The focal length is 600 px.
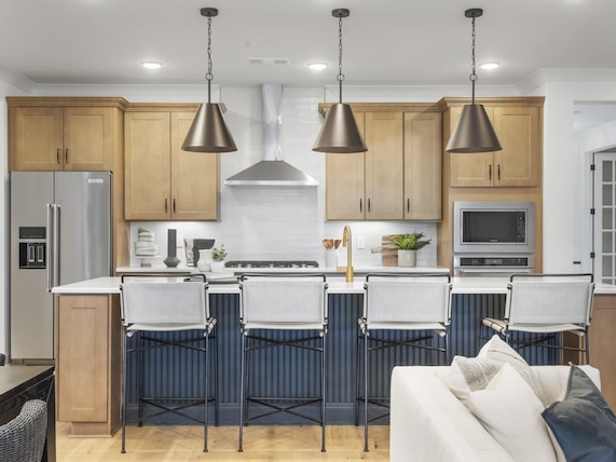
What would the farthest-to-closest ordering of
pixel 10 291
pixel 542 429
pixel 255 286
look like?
pixel 10 291, pixel 255 286, pixel 542 429

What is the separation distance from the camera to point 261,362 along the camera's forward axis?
3.69 metres

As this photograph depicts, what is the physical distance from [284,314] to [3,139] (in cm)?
368

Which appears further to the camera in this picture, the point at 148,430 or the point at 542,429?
the point at 148,430

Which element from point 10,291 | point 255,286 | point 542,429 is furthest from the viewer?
point 10,291

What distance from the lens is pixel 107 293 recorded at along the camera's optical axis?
3498 mm

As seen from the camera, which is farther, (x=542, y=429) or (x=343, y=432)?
(x=343, y=432)

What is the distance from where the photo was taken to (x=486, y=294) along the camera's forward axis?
11.9 feet

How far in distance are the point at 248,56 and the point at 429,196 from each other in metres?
2.11

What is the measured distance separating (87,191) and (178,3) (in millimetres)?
2246

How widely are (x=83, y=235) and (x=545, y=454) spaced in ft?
15.0

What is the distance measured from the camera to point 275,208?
19.7 feet

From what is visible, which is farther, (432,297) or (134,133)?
(134,133)

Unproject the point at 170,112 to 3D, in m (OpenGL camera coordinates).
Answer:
(-1.28, 1.11, -5.65)

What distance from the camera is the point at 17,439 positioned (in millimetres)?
1285

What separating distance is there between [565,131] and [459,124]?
2.22 m

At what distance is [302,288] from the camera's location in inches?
126

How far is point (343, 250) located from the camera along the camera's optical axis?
19.9ft

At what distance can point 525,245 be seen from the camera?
5.45m

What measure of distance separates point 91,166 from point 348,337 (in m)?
3.10

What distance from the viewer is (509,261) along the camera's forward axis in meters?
5.45

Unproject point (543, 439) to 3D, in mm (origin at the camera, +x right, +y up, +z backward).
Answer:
(619, -550, -1600)

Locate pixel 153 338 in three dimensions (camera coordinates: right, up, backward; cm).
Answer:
(-94, -65, -365)
